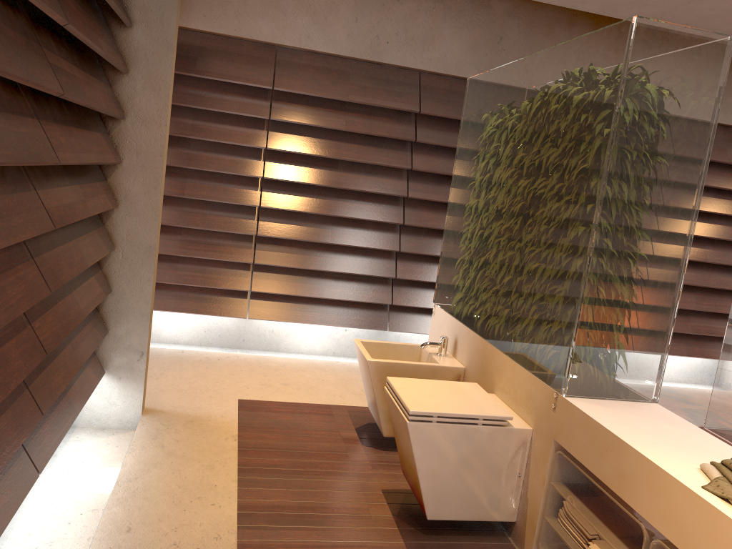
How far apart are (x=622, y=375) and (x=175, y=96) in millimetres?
3118

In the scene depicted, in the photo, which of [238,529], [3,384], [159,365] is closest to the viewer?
[3,384]

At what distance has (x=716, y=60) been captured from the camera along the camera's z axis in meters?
1.97

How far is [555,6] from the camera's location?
4385 mm

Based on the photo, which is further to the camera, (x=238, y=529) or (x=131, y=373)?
(x=131, y=373)

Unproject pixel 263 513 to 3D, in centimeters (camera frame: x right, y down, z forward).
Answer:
(-37, 85, 226)

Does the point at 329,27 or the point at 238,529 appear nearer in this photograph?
the point at 238,529

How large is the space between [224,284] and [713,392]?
10.3 ft

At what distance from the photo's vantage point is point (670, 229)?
204 centimetres

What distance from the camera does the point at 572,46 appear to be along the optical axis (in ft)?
7.39

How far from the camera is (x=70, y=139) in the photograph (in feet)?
6.64

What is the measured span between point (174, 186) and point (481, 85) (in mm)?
2063

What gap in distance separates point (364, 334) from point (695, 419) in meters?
2.25

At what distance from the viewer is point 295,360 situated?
13.6 ft

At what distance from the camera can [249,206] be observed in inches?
167

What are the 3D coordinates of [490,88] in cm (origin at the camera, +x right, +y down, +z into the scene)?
(58, -87, 297)

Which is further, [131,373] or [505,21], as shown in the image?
[505,21]

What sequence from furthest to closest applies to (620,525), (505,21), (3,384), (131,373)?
(505,21) > (131,373) > (620,525) > (3,384)

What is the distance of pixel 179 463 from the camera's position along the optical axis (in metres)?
2.54

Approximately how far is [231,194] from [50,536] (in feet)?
8.13

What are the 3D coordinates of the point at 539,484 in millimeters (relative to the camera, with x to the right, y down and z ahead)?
(592, 717, 2166)

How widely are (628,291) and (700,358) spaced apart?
3.76m

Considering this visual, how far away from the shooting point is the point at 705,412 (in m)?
4.25
